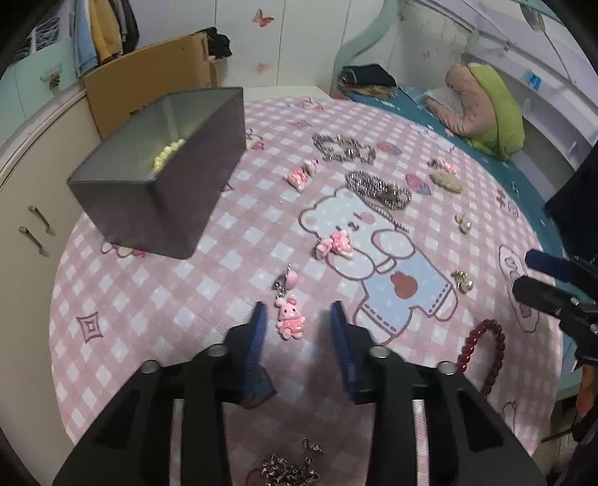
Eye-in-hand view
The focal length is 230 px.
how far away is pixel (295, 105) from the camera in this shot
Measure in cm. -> 29.7 cm
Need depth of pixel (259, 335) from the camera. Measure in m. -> 0.094 m
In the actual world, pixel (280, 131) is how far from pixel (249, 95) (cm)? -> 115.7 cm
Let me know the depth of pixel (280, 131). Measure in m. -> 0.244 m
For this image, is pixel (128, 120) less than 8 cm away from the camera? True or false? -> false
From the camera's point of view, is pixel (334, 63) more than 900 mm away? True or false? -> true
